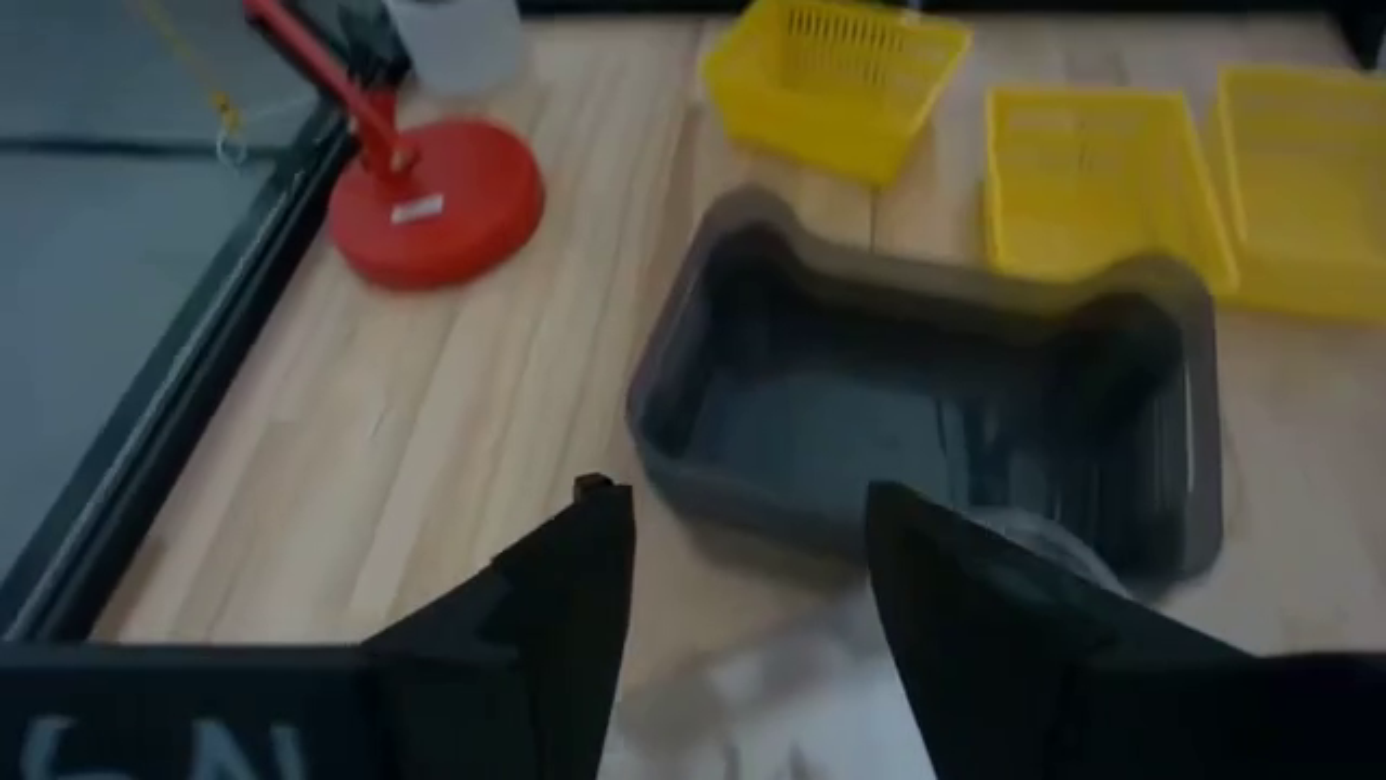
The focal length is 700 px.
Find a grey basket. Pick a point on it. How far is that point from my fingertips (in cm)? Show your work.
Where the fingertips would meet: at (763, 519), depth ~ 11.0 cm
Grey basket: at (932, 401), depth ~ 38.2 cm
Forward = object depth - fingertip depth = 38.2 - 11.0 = 27.2 cm
Right of the fingertips ~ 11.7 cm
Down from the fingertips ~ -1.6 cm
Total distance = sqrt(forward**2 + right**2 + down**2) = sqrt(27.2**2 + 11.7**2 + (-1.6)**2) = 29.7 cm
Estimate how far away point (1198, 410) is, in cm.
24.9
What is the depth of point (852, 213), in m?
0.468
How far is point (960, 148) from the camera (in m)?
0.494
